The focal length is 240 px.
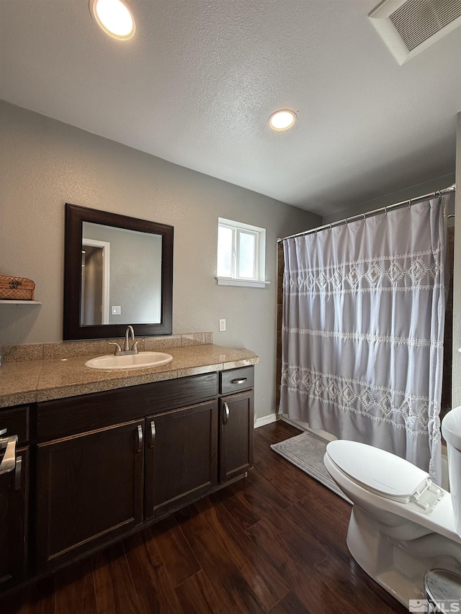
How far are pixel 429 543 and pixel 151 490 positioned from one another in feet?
4.40

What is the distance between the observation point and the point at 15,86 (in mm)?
1280

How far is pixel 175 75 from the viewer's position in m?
1.21

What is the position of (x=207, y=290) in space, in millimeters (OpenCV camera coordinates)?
(-204, -149, 2166)

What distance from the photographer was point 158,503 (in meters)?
1.33

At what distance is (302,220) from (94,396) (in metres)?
2.73

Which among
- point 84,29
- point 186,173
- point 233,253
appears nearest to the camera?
point 84,29

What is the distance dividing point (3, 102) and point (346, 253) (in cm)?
250

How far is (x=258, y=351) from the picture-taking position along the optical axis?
2.54 meters

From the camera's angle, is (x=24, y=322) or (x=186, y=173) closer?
(x=24, y=322)

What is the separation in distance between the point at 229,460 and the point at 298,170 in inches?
90.6

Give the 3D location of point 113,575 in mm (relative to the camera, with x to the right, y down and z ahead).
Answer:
(-539, 1237, 1109)

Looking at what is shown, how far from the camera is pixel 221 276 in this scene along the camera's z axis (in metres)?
2.28

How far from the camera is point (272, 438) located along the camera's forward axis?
2322 millimetres

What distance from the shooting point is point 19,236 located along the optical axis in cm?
143

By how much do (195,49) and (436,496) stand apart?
2.27 metres

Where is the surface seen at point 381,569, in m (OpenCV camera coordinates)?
(0.69, 1.21, 1.11)

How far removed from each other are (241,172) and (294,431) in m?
2.52

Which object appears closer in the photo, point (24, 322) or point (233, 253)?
point (24, 322)

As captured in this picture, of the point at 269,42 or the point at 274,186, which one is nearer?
the point at 269,42

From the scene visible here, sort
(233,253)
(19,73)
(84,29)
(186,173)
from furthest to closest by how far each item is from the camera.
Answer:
(233,253), (186,173), (19,73), (84,29)

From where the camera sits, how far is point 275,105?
138 cm

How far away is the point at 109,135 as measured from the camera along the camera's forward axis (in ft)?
5.44
